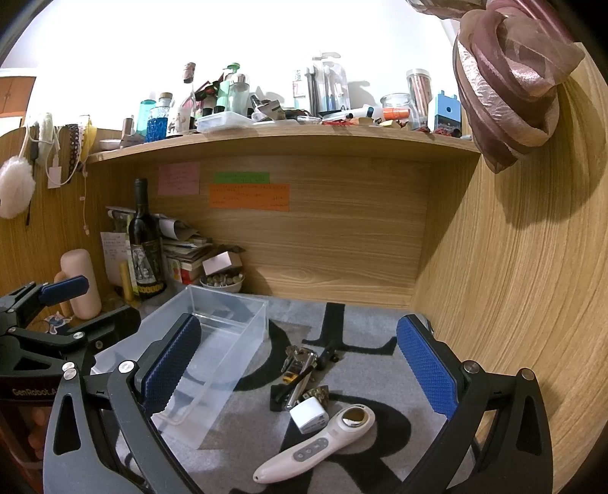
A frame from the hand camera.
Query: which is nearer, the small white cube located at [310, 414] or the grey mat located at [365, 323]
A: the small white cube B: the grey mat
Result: A
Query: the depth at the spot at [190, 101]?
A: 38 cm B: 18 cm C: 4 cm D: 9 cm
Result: A
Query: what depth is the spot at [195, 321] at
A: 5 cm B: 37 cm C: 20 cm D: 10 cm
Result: D
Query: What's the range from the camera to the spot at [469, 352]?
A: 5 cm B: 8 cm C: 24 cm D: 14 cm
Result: C
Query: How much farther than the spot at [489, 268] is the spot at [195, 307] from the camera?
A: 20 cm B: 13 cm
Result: A
